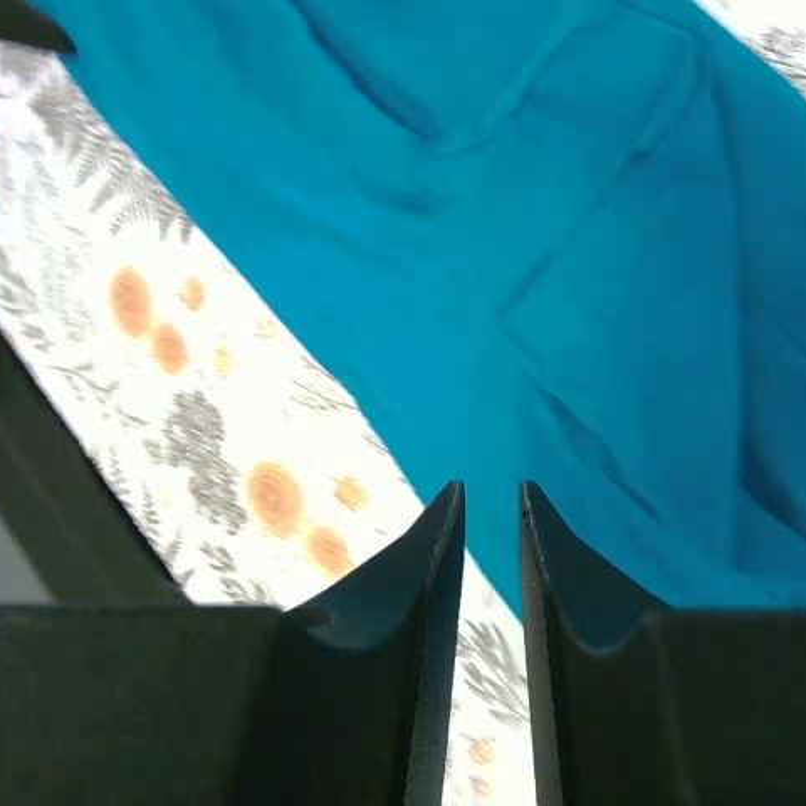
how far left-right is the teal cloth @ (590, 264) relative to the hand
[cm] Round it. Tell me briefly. Best guess: 3 cm to the right.
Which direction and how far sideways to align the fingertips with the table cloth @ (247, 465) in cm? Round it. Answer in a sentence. That's 13 cm to the left.
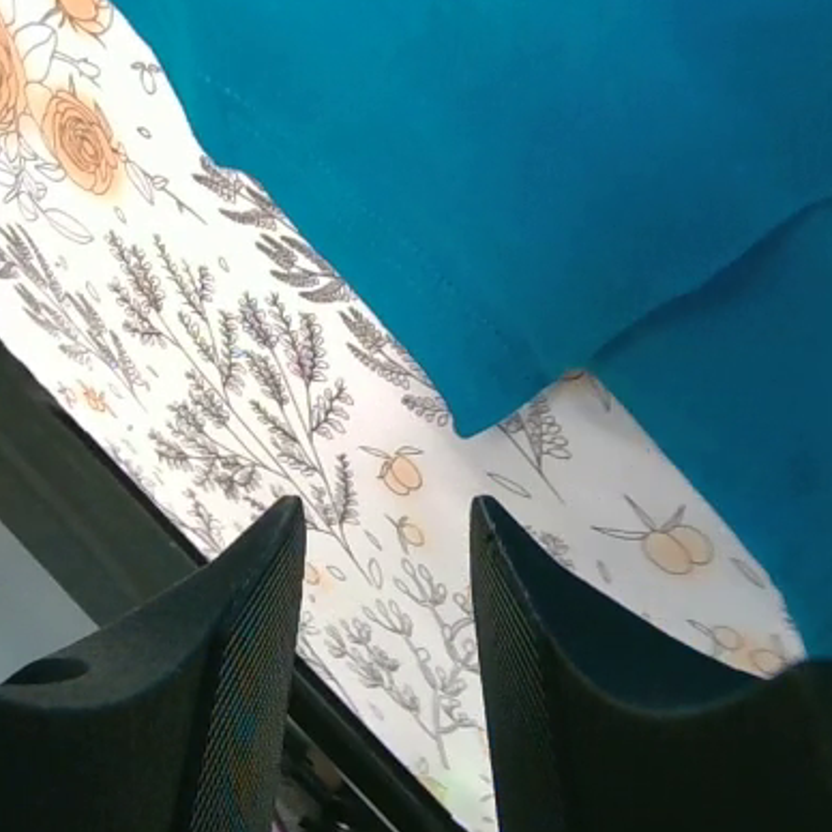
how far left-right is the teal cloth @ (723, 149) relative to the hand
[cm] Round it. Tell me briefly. Best guess: 5 cm to the right.
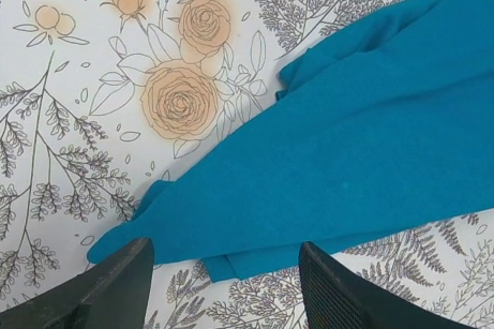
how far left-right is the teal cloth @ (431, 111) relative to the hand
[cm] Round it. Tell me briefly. Best guess: 11 cm to the right.
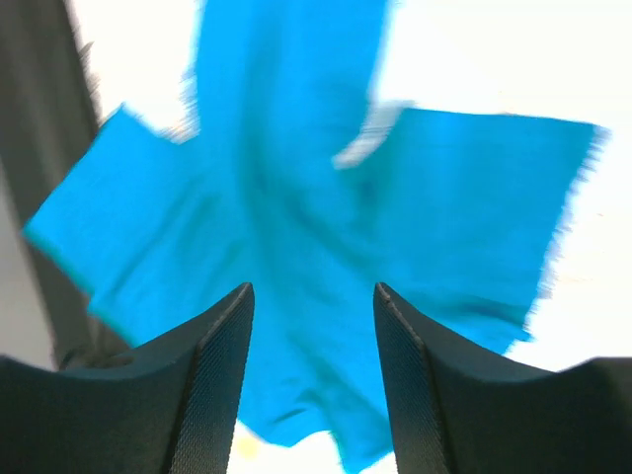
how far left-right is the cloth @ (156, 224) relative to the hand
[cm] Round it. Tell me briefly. Best guess: 14 cm to the left.
